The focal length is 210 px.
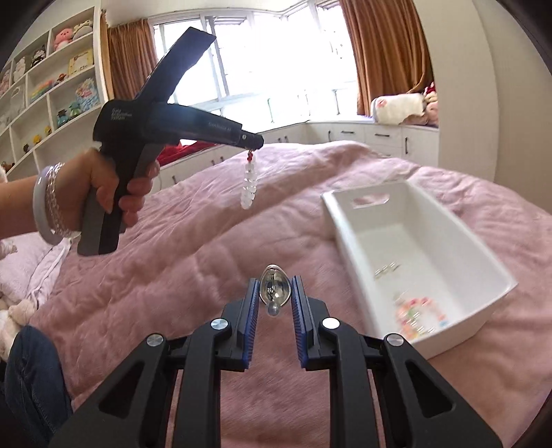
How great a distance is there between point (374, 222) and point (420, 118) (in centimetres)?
136.2

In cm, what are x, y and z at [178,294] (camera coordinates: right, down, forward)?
(-17.5, 11.7, 34.0)

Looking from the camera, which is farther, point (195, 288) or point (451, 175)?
point (451, 175)

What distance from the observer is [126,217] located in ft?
0.504

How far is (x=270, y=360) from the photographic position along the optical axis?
23.3 cm

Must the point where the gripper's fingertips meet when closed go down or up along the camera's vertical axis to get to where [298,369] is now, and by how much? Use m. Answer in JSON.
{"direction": "down", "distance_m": 0.134}

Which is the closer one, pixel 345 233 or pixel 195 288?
pixel 345 233

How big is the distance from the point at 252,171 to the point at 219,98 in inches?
93.14

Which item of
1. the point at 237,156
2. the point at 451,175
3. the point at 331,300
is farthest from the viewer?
the point at 237,156

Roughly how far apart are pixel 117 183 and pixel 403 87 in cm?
229.3

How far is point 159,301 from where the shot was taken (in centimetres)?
33.0

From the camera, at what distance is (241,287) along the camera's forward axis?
0.342 metres

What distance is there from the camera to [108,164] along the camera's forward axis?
120mm

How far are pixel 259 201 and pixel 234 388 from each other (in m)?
0.431

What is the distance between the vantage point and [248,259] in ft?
1.255

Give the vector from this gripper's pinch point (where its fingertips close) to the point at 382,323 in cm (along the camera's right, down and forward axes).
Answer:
(8.7, 4.1, 1.8)

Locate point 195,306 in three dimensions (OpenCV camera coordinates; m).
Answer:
(-0.135, 0.129, 0.320)

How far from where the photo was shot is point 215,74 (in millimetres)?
1884

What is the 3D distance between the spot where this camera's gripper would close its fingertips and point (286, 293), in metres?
0.013

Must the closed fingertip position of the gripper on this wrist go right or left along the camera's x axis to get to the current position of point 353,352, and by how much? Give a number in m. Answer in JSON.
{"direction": "right", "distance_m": 0.025}

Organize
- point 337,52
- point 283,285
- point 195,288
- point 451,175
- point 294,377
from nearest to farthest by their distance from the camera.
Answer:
point 283,285, point 294,377, point 195,288, point 451,175, point 337,52

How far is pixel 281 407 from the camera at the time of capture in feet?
0.587

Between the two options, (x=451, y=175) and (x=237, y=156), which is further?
(x=237, y=156)

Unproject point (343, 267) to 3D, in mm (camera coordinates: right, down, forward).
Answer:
(114, 64, 340)

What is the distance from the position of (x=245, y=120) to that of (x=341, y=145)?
2.000m

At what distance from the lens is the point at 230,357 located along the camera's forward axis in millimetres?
62

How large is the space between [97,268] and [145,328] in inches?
12.97
